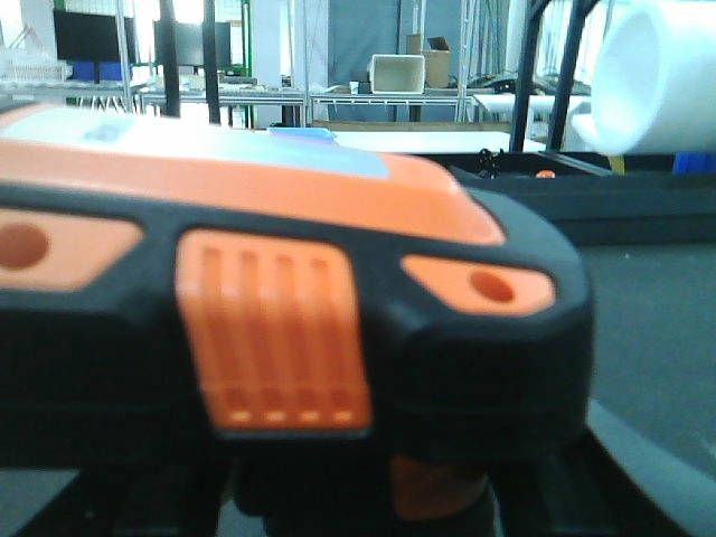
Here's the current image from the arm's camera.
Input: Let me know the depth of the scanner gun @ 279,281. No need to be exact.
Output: About 6cm
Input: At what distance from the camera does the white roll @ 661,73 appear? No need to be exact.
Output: About 115cm
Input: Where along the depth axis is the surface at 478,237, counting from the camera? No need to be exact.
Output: About 7cm
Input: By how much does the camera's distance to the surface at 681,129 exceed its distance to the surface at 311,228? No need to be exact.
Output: About 112cm
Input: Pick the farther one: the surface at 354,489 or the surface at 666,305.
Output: The surface at 666,305
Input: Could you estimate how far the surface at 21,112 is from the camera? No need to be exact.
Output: About 8cm
